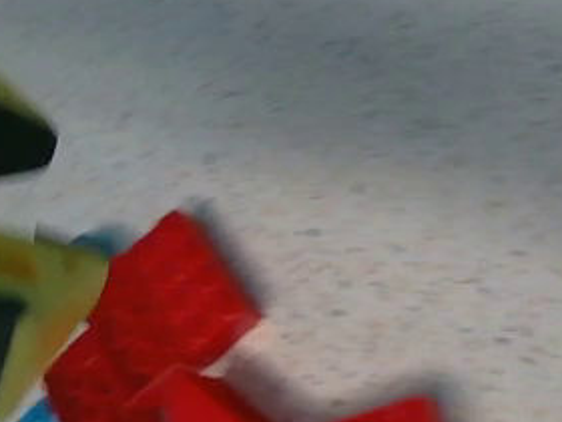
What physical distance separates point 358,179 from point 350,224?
0.020m

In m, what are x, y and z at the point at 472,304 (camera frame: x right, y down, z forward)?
(0.074, 0.036, 0.297)

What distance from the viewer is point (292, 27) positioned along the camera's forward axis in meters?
0.388

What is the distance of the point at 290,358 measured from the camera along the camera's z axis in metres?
0.329

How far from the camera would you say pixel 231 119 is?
1.271 ft

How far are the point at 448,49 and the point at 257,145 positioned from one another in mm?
99

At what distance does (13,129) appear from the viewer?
213 mm

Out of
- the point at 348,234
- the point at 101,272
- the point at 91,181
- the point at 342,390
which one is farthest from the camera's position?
the point at 91,181

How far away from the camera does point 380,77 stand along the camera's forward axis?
35.3cm

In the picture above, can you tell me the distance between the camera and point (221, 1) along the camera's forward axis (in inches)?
16.44

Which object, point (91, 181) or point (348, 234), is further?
point (91, 181)

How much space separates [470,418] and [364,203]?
0.102 meters

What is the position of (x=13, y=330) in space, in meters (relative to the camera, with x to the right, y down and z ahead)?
(-0.049, 0.022, 0.153)

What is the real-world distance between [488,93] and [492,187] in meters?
0.043

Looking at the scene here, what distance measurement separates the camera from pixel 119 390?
0.339 metres

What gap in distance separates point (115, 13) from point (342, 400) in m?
0.261

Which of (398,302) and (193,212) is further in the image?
(193,212)

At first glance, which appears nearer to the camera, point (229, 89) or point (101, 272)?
point (101, 272)

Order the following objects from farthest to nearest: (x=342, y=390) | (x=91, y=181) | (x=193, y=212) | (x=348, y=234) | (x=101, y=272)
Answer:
(x=91, y=181), (x=193, y=212), (x=348, y=234), (x=342, y=390), (x=101, y=272)

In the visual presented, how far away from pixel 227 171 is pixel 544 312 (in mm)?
166

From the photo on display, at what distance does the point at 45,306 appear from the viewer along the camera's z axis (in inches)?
6.20

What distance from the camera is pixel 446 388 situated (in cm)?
29.1

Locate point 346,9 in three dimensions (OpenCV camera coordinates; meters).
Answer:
(0.032, -0.095, 0.375)
